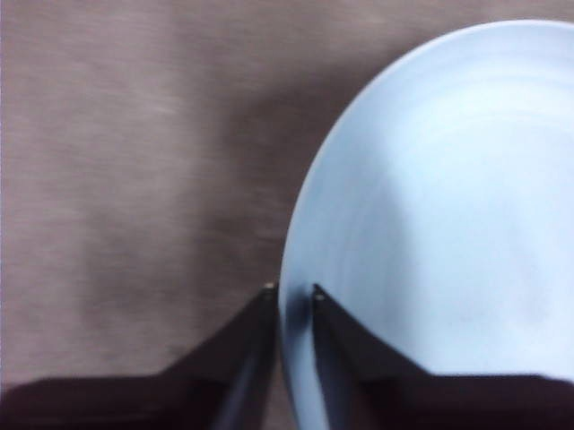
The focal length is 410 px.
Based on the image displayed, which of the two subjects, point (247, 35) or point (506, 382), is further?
point (247, 35)

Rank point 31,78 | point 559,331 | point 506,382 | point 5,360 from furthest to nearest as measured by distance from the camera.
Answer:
point 31,78, point 5,360, point 559,331, point 506,382

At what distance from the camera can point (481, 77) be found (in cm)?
16.4

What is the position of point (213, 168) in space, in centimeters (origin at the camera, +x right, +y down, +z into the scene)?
(-3.9, -2.3, 19.6)

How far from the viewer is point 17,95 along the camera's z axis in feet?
0.686

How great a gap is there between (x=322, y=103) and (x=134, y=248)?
0.113 metres

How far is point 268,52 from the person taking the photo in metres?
0.206

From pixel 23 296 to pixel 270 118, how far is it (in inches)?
5.61

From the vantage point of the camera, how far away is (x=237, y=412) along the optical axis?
0.265 feet

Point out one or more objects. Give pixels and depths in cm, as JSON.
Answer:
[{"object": "plate", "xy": [439, 224], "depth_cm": 16.9}]

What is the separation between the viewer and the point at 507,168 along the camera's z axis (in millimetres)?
173

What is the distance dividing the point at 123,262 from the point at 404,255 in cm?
12.6

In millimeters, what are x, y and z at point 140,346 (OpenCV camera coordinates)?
(-68, 58, 182)

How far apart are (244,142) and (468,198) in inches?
4.12

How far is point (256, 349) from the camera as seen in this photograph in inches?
3.75

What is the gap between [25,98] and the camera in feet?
0.684

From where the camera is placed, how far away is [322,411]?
134 mm

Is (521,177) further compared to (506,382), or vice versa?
(521,177)
